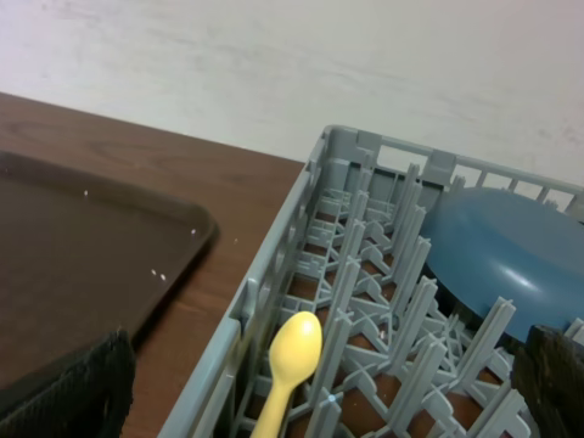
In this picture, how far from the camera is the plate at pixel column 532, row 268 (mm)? Around 278 mm.
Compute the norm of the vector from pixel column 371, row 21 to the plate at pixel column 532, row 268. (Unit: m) Around 0.382 m.
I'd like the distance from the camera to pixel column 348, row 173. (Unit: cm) Around 50.7 cm.
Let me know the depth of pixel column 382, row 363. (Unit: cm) Around 29.4 cm.
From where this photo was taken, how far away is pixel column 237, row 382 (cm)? Around 23.3 cm.
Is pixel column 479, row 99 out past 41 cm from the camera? Yes.
